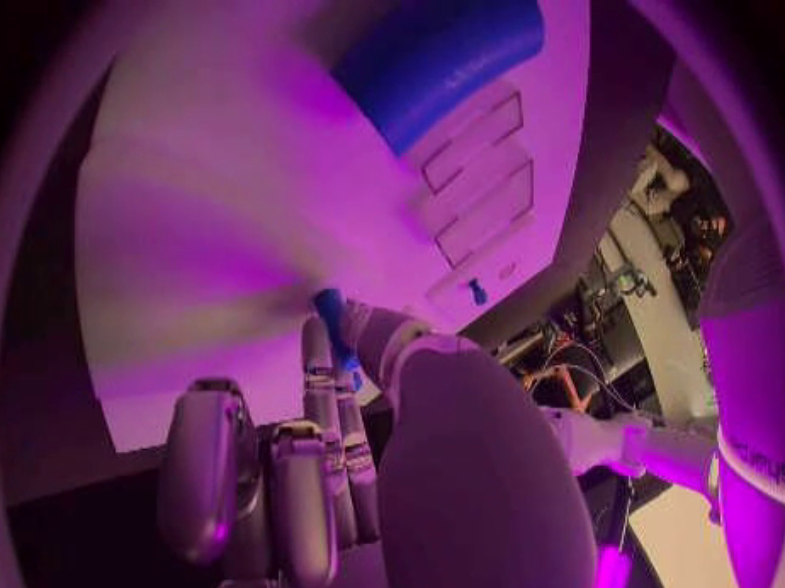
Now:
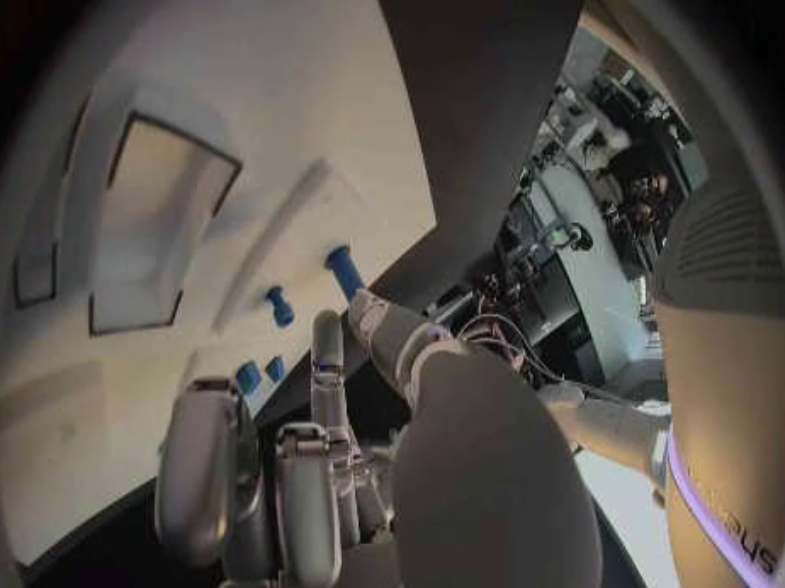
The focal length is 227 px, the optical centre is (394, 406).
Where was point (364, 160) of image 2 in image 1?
[542, 213]
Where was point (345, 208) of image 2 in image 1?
[524, 238]
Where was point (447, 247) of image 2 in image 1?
[549, 281]
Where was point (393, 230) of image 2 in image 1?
[531, 260]
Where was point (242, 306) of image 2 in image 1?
[455, 280]
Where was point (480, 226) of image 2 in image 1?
[572, 267]
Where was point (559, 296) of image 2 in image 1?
[626, 342]
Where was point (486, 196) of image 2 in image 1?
[583, 243]
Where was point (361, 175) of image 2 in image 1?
[537, 221]
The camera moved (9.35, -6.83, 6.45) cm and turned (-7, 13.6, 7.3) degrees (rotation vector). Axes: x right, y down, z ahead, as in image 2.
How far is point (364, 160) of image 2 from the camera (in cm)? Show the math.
In image 1: (542, 213)
Lens distortion: too large to triangulate
Depth ≈ 9.5 cm
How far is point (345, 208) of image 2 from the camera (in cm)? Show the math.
In image 1: (524, 238)
Lens distortion: too large to triangulate
Depth ≈ 11.7 cm
